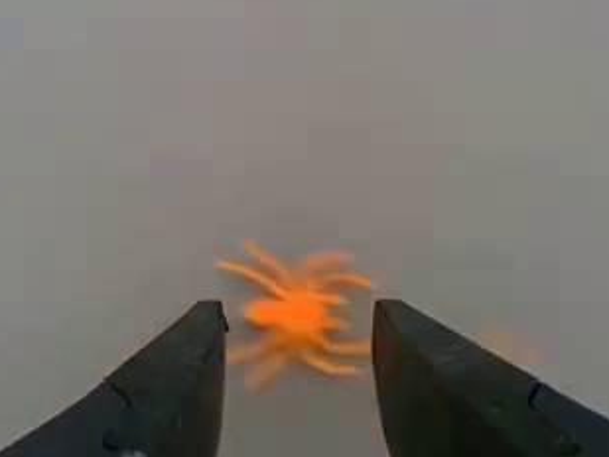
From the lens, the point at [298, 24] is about 0.148m away.
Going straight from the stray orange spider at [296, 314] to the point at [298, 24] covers 0.066m.
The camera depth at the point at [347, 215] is 0.144m.
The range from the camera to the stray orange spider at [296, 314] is 0.139m.
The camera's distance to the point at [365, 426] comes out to 0.138m.
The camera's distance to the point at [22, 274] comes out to 0.136m.
